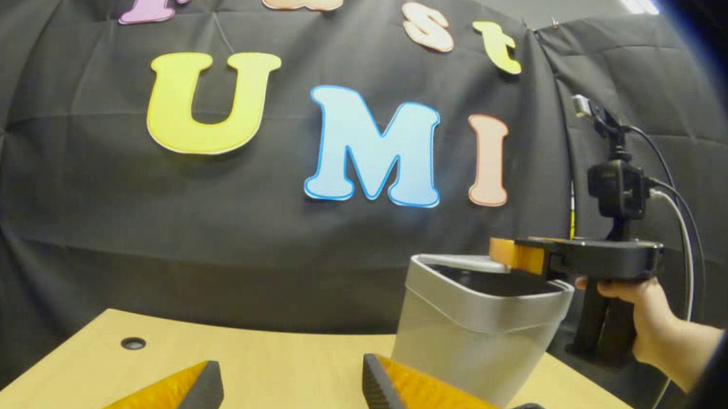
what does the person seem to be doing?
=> handling a grey bin with a gripper
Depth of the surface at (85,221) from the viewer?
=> 53.8 centimeters
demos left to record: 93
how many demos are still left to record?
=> there are 93 demos left to record.
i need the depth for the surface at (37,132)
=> 46.3 centimeters
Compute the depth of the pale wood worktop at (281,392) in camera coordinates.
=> 45.1 centimeters
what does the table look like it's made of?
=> it looks like light-coloured wood or a wood-effect board.
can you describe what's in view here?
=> a light table stands in front of a dark cloth backdrop with big colourful letters stuck on it. on the right, a hand holds a black gripper device with orange tips at the rim of a grey bin, and two more orange-and-black gripper fingers show at the bottom edge.
